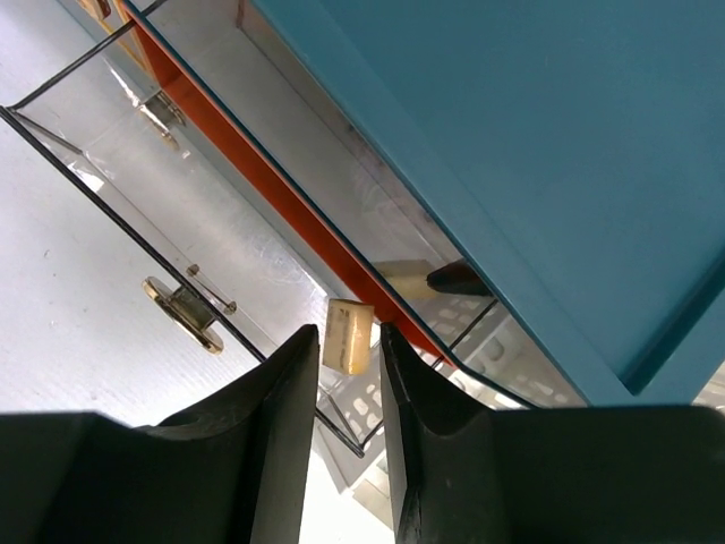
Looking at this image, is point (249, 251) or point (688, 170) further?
point (249, 251)

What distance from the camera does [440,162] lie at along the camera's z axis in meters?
0.076

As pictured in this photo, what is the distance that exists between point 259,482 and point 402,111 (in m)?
0.063

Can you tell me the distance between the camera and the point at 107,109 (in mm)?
265

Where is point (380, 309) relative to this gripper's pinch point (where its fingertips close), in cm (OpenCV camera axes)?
(1.3, -0.1, 8.3)

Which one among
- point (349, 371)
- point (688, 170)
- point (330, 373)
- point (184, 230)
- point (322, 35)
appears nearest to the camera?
point (322, 35)

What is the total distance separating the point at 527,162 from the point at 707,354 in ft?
0.196

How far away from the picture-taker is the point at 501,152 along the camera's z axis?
80 millimetres

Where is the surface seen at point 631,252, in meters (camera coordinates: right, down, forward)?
(0.054, -0.005, 0.091)

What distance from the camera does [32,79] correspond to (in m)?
0.253

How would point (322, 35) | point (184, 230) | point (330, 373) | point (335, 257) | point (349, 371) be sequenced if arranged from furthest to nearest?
1. point (330, 373)
2. point (184, 230)
3. point (335, 257)
4. point (349, 371)
5. point (322, 35)

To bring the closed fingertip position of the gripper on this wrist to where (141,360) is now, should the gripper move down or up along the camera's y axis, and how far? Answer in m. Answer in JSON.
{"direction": "down", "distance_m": 0.035}

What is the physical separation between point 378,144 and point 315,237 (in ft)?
0.485

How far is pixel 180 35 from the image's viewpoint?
0.128 metres

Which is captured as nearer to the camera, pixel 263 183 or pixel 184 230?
pixel 263 183

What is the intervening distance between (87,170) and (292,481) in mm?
248

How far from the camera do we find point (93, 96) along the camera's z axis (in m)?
0.262

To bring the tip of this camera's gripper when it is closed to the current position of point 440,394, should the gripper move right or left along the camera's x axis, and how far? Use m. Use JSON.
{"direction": "right", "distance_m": 0.019}

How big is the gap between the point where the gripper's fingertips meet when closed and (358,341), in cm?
5.6

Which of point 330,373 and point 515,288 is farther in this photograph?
point 330,373

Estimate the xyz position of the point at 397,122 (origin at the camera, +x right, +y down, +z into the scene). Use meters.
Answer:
(0.005, -0.025, 0.073)

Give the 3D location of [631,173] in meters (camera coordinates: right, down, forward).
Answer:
(0.054, -0.020, 0.089)

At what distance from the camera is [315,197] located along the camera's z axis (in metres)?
0.143

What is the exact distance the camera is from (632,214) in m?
0.090

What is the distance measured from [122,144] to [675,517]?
1.006 feet

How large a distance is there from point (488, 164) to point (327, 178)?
67 millimetres

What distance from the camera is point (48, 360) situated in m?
0.264
